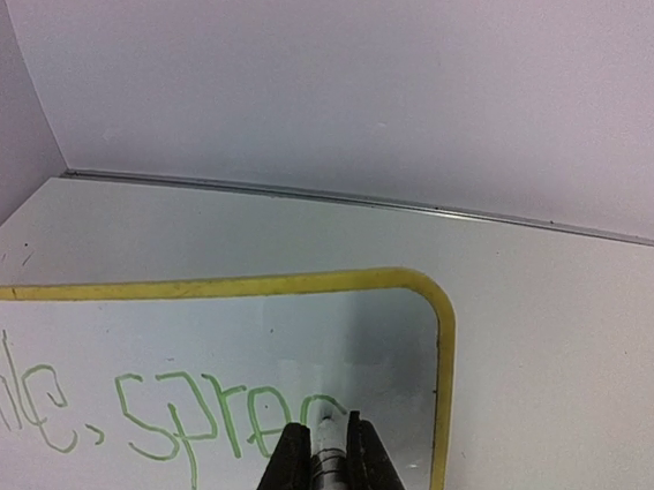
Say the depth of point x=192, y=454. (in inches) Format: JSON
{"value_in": 5.7}
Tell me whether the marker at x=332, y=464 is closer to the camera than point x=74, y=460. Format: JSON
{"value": true}
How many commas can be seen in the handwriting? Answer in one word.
One
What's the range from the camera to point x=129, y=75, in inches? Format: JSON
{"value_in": 19.0}
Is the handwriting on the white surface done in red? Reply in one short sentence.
No, the writing is green.
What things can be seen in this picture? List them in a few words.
Black gripper fingers, marker-like tool, green handwriting, yellow border, white surface
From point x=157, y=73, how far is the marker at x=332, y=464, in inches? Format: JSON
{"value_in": 21.0}
